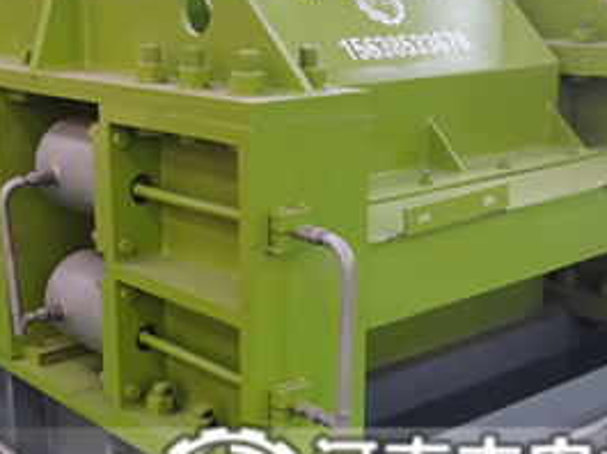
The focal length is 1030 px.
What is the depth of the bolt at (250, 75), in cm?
186.6
